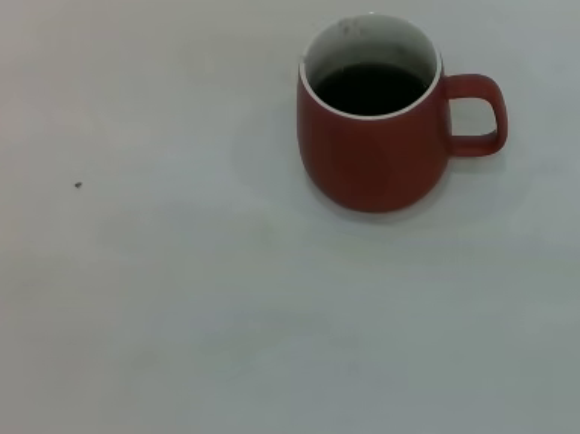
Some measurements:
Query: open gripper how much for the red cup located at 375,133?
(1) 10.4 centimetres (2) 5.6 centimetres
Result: (1)
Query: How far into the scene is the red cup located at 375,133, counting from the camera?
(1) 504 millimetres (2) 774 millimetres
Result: (1)
